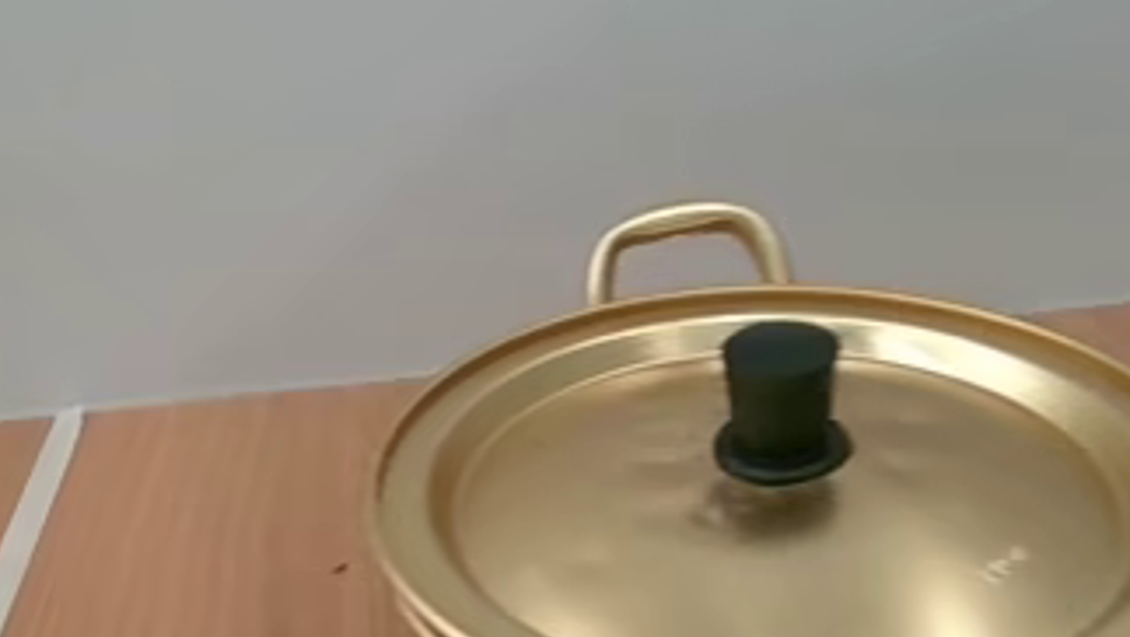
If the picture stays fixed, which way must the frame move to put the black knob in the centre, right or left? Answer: Right.
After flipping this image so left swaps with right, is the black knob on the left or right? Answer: Left.
